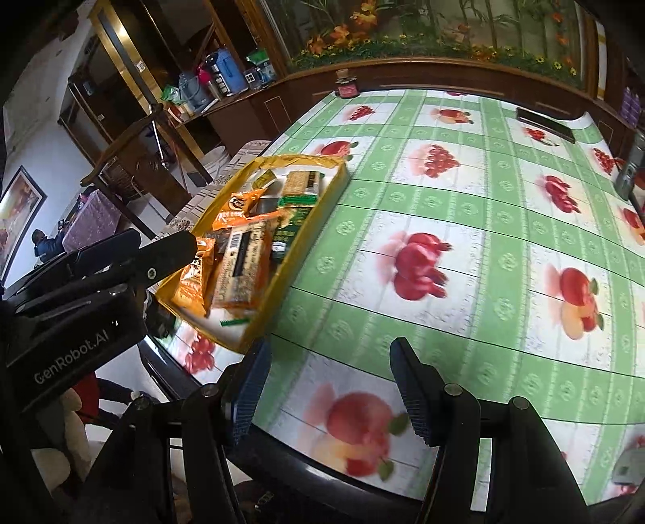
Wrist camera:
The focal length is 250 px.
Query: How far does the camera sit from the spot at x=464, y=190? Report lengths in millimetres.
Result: Approx. 285 millimetres
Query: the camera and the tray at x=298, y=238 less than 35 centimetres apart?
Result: Yes
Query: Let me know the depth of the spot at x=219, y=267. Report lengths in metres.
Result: Approx. 0.304 metres
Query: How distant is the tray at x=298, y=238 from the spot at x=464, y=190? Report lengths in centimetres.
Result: Approx. 22.9 centimetres
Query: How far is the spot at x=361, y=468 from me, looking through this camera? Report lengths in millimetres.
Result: Approx. 165 millimetres
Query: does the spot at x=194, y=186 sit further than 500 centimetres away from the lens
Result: No
